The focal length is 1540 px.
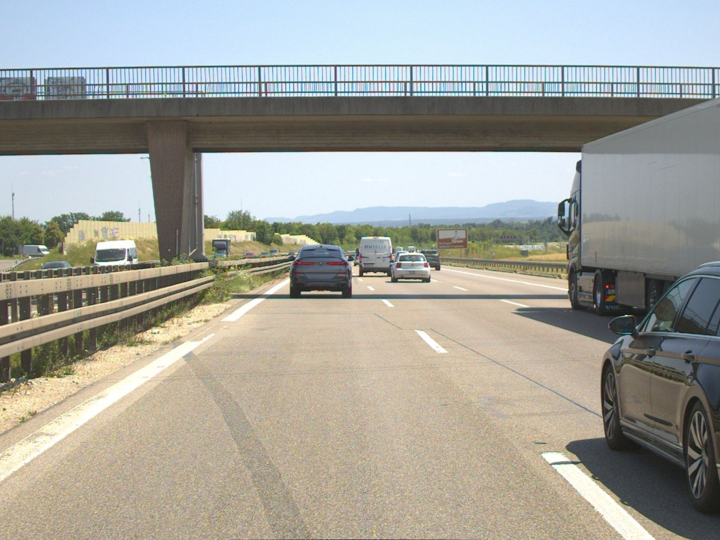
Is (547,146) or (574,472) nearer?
(574,472)

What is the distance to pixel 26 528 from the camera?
342 inches

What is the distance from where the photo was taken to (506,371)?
2003 cm

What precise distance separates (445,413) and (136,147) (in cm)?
3619

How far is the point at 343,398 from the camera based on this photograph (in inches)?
641

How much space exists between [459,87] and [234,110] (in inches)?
281

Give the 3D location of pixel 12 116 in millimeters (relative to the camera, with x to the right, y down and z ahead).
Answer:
(-10927, -4802, 48357)

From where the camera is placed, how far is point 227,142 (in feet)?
163

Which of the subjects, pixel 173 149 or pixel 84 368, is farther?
pixel 173 149

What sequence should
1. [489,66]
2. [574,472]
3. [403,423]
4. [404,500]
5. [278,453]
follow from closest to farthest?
1. [404,500]
2. [574,472]
3. [278,453]
4. [403,423]
5. [489,66]

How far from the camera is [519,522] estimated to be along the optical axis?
351 inches

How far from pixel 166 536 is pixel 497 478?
2.94 meters

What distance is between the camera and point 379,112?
1909 inches

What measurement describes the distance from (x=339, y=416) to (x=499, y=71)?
35214 mm

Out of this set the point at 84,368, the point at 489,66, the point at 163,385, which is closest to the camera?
the point at 163,385

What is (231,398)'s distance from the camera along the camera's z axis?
16300 millimetres

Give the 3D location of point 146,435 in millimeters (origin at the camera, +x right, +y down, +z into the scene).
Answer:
(-1792, 1387, 12959)

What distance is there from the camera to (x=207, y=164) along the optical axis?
193ft

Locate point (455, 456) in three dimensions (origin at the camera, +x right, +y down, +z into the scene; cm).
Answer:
(73, 141, 1174)

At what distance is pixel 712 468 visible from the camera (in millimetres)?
8679

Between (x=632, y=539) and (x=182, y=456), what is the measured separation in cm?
436

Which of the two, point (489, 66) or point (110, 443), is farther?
point (489, 66)

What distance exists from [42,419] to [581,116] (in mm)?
36211
